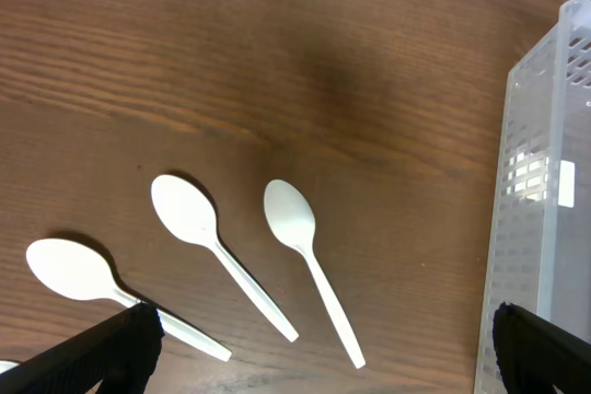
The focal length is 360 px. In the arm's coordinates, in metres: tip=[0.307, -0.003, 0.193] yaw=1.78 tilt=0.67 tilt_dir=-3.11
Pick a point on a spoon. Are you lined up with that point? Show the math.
Spoon: at (288, 209)
Spot straight below the gripper: (287, 288)
Gap right in the picture ~ -0.002 m
Gap up in the picture ~ 0.065 m
Picture right, in the arm's axes = (cos(yaw), sin(yaw)) = (cos(1.78), sin(1.78)) = (-0.208, 0.978)
Picture up, in the arm's axes = (-sin(yaw), cos(yaw)) = (-0.978, -0.208)
Move = gap right * picture right + gap up * picture up = -0.002 * (-0.208, 0.978) + 0.065 * (-0.978, -0.208) = (-0.063, -0.015) m
Goal = tip + move = (0.307, -0.003) + (-0.063, -0.015) = (0.244, -0.018) m
Distance to move = sqrt((-0.063)**2 + (-0.015)**2) = 0.065 m
Lined up (within 0.02 m)? 0.065 >= 0.02, so no
